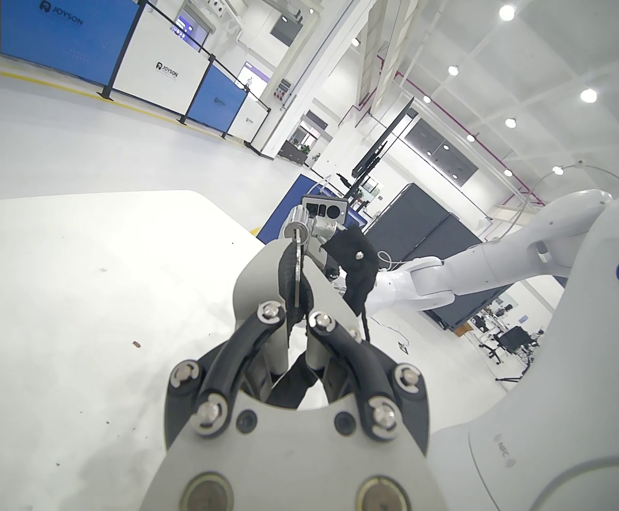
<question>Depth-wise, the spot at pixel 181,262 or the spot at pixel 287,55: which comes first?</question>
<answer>the spot at pixel 181,262</answer>
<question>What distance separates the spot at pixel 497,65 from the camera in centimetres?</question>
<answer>424 centimetres</answer>
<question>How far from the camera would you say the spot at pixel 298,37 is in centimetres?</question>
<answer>497 centimetres</answer>
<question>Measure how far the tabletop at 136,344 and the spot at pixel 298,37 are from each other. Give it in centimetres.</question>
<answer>694 centimetres</answer>
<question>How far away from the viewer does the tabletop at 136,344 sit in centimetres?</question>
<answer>29 centimetres</answer>
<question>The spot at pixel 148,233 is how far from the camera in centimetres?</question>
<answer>46 centimetres</answer>
